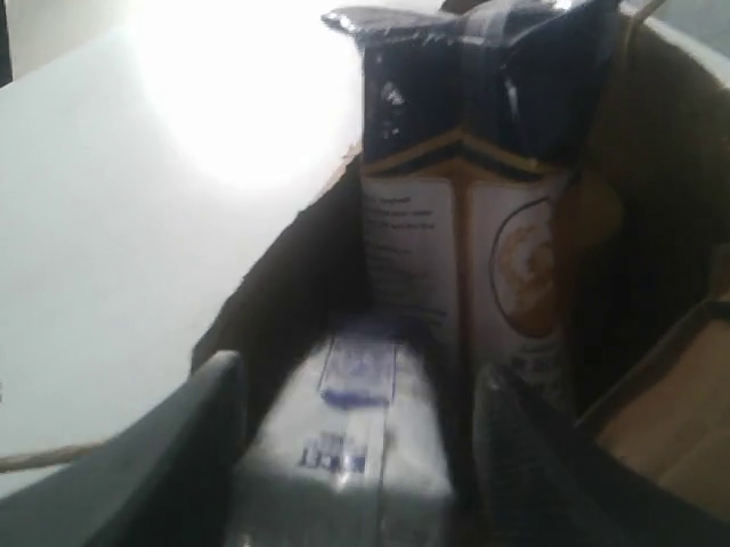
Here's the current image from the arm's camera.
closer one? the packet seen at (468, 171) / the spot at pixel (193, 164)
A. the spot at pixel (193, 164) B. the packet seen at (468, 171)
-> B
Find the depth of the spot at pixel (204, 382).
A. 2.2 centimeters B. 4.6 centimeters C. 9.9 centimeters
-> C
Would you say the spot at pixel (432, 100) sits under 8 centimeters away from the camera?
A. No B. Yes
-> A
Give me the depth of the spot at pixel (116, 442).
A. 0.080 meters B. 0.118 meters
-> A
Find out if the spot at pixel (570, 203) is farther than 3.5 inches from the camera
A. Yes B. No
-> A
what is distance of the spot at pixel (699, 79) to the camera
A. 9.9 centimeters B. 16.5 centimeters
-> B
